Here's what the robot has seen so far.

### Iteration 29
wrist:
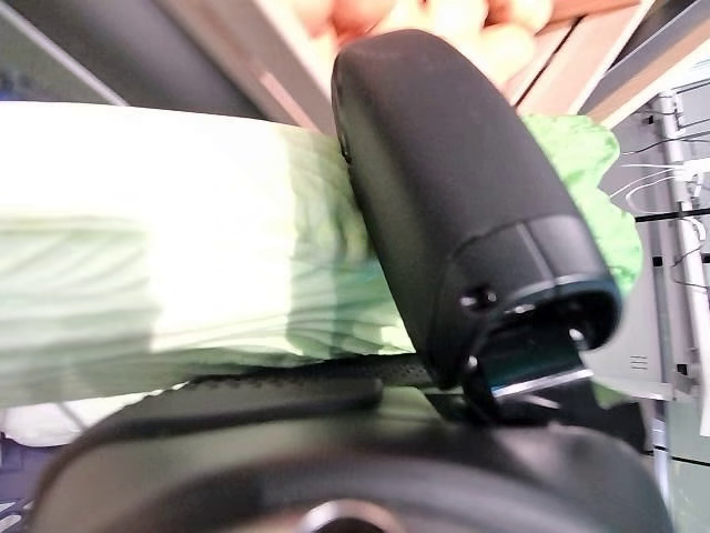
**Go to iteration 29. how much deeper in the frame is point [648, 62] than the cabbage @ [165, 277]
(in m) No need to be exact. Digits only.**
0.19


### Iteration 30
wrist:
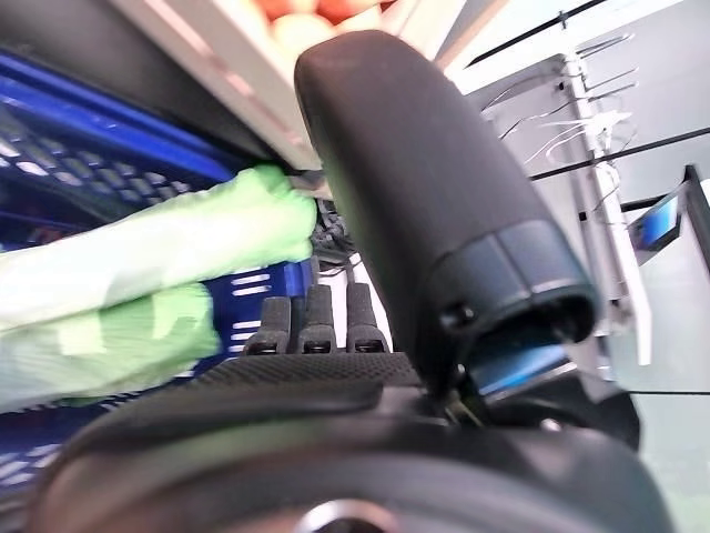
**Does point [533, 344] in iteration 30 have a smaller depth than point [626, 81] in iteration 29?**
yep

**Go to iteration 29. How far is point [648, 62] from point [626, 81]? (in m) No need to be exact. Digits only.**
0.02

